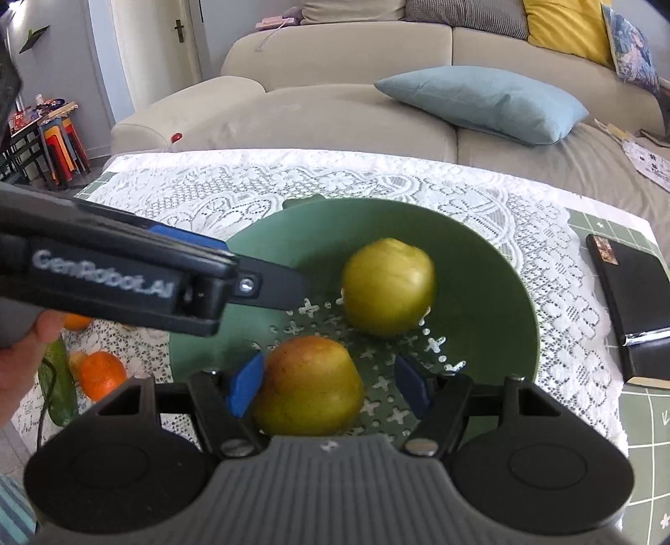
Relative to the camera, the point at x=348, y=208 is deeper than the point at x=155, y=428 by 166 millimeters.
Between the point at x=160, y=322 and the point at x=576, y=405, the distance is 263 millimeters.
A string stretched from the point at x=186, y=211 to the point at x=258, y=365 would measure 355 millimeters.
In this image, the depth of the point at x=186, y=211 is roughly 404 millimeters.
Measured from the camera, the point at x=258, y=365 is 126 millimeters away.
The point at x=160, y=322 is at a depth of 66 millimeters.
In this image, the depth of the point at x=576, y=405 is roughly 170 millimeters.
